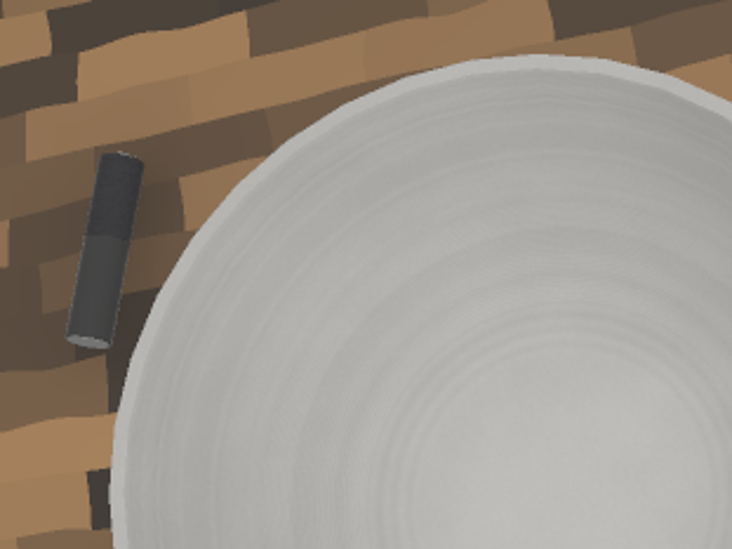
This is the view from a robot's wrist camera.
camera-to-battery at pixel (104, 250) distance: 0.410 meters.
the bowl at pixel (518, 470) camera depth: 0.369 meters.
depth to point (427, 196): 0.368 meters.
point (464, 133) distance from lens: 0.357 meters.
